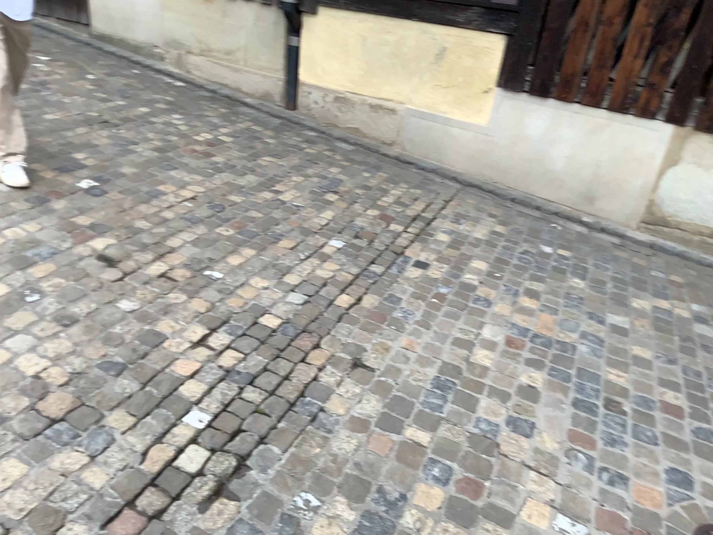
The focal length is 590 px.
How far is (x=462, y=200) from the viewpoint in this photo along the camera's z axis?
4004 millimetres

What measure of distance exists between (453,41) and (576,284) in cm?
197

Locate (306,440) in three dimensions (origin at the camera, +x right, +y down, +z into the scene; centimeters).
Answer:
(-14, 54, 187)

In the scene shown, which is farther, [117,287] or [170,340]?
[117,287]

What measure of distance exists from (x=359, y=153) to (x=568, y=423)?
114 inches

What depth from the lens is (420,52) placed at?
14.0 ft

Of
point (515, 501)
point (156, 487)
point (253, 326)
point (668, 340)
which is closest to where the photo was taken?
point (156, 487)

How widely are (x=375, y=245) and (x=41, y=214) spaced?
5.37 feet

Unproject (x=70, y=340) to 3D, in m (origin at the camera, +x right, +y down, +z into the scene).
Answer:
(-0.97, 0.25, 2.05)

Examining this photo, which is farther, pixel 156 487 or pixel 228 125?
pixel 228 125

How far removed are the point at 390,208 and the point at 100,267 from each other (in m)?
1.78

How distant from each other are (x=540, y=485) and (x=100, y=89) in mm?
4448

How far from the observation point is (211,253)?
277 cm

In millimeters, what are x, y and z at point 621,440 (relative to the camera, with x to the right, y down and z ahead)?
(957, 610, 2092)

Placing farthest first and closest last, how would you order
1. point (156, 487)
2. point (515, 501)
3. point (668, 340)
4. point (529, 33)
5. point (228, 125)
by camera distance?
1. point (228, 125)
2. point (529, 33)
3. point (668, 340)
4. point (515, 501)
5. point (156, 487)

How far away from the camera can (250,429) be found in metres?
1.86

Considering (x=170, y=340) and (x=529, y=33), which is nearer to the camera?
(x=170, y=340)

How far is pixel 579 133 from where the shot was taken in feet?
12.9

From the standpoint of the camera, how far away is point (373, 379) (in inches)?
86.3

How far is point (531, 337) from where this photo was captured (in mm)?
2619

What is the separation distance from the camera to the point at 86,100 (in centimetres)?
443

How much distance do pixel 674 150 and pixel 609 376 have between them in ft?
6.47

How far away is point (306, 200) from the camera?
3523mm
